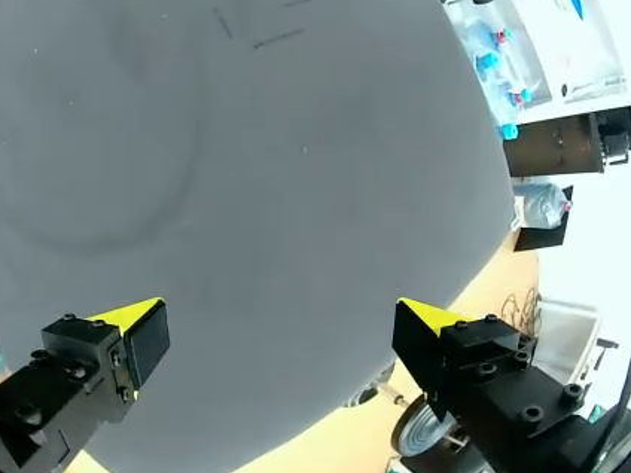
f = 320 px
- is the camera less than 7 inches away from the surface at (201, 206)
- no
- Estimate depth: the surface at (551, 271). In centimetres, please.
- 186.6 centimetres
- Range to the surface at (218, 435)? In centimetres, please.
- 27.2 centimetres
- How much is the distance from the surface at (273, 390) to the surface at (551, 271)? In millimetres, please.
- 2399 millimetres
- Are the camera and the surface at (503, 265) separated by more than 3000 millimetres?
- no
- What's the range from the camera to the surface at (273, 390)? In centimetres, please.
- 29.2 centimetres
